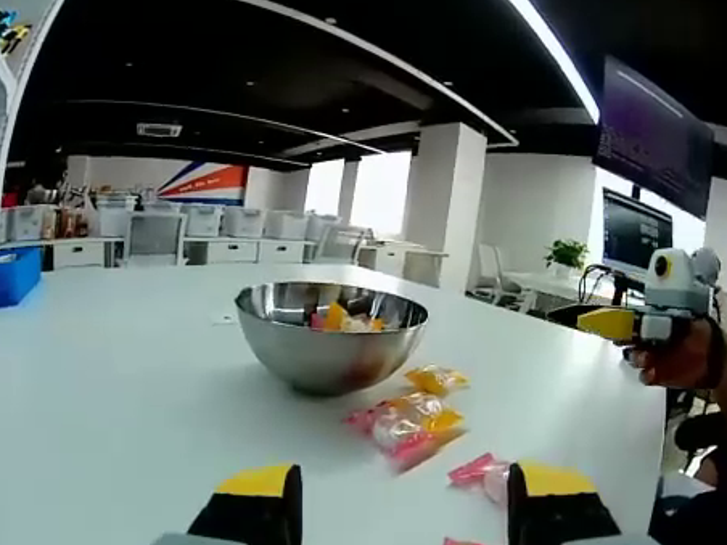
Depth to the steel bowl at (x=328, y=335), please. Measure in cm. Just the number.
25.4

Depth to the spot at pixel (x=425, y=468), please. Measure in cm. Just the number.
22.2

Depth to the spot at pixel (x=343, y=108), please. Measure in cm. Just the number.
460.7

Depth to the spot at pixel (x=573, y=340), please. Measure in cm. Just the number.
62.7

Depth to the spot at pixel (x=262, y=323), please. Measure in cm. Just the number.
26.4

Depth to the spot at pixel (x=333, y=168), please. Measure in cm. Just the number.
616.7

